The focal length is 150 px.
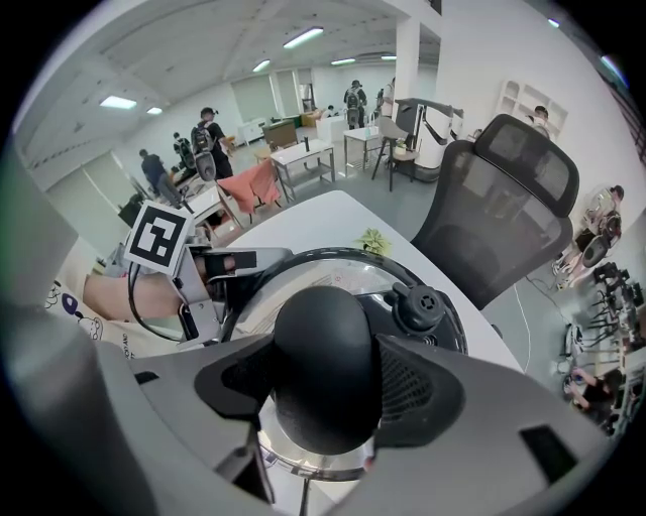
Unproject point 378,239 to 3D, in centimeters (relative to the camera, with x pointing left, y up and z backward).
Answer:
(-12.7, 5.1, -37.0)

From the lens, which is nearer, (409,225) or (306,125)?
(409,225)

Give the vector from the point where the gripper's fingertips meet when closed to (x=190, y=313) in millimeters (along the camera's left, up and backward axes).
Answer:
(149, -9, -27)

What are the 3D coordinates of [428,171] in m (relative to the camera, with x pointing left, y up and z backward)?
(-1.375, 1.201, -1.684)

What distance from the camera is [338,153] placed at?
2.65 m

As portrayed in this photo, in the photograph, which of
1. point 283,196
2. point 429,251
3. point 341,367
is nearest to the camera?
point 341,367

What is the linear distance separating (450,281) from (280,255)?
1.365ft

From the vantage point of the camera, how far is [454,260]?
52.2 cm

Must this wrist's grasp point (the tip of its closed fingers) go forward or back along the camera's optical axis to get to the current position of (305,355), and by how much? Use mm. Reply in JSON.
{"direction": "back", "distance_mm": 19}

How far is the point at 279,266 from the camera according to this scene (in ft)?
0.61

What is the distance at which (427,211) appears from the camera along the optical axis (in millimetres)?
1566

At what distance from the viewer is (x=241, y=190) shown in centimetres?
148.9

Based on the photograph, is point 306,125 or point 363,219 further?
point 306,125

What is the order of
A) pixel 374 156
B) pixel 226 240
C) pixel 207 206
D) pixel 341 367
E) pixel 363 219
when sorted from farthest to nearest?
pixel 374 156 → pixel 226 240 → pixel 207 206 → pixel 363 219 → pixel 341 367

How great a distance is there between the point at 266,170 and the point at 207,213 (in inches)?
32.47

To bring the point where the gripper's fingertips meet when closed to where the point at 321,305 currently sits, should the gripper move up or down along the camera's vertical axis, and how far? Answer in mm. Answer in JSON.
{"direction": "up", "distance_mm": 23}

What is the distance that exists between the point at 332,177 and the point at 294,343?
227.6cm

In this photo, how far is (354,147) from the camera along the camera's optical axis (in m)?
2.74

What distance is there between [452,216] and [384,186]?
1631 mm

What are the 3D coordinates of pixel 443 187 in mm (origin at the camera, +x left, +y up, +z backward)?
(-424, 263, -447)

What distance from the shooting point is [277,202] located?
2004 millimetres

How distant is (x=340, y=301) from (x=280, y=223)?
0.52m

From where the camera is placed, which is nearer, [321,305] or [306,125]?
[321,305]

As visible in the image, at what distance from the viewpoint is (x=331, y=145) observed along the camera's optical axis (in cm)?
163.3

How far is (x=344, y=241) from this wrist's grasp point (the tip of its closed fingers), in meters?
0.38

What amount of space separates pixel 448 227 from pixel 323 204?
49.8 cm

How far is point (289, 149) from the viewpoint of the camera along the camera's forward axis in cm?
165.9
